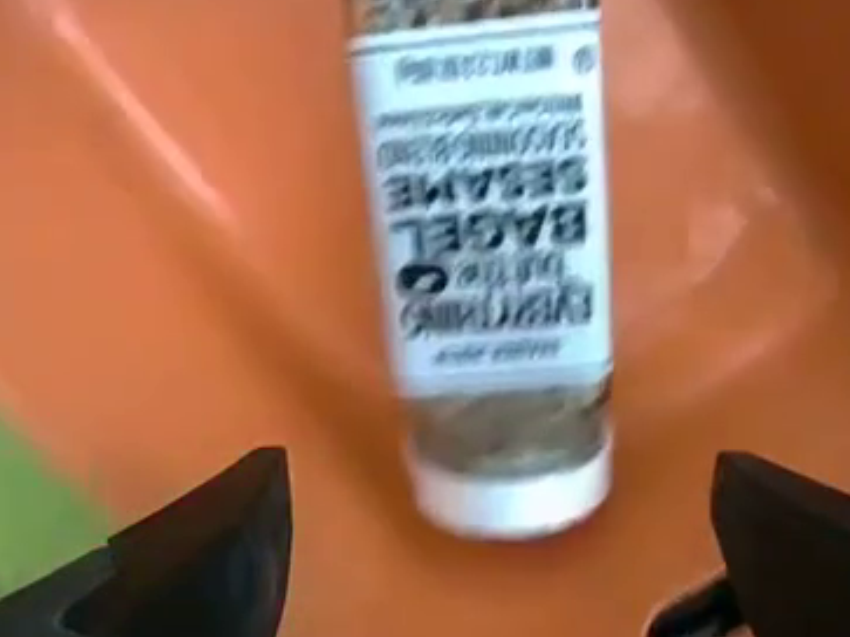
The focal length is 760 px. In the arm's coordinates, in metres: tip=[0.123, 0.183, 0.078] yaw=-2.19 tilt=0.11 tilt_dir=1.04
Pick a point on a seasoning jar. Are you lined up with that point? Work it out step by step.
Seasoning jar: pixel (483, 254)
Spot straight below the gripper: (512, 378)
Gap right in the picture ≈ -0.006 m
Gap up in the picture ≈ 0.024 m
Picture right, in the arm's axes = (cos(yaw), sin(yaw)) = (cos(-2.19), sin(-2.19)) = (-0.580, -0.814)
Picture up, in the arm's axes = (-sin(yaw), cos(yaw)) = (0.814, -0.580)
Move = gap right × picture right + gap up × picture up = -0.006 × (-0.580, -0.814) + 0.024 × (0.814, -0.580) = (0.023, -0.009) m
New position = tip + move = (0.123, 0.183) + (0.023, -0.009) = (0.146, 0.174) m
Length of the move = √(0.023² + (-0.009)²) = 0.025 m
Lined up (within 0.02 m)? 0.025 ≥ 0.02, so no
